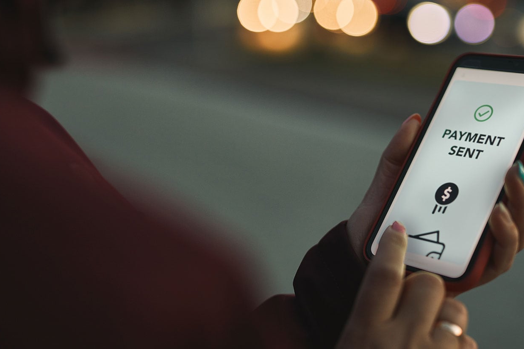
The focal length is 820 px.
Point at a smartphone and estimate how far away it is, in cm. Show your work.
Location: (469, 161)
Edges: (414, 269), (522, 56)
Apparent size = √((522 - 414)² + (269 - 56)²) = 239 px
Actual size ≈ 13.9 cm
Distance from the camera = focal length · actual size / apparent size = 820 · 13.9 / 239 = 47.7 cm
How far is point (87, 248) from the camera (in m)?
0.337
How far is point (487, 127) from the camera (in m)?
0.474
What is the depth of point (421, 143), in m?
0.501
